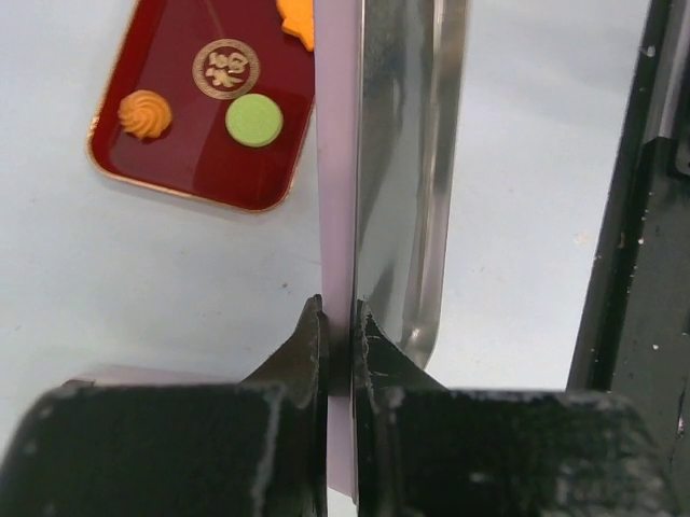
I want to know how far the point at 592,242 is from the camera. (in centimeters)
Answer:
36.4
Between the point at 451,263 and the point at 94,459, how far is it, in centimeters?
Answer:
33.9
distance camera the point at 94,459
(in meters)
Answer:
0.031
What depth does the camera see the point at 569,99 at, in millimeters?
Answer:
376
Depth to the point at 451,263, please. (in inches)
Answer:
13.9
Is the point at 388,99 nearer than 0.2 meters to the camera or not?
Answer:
yes
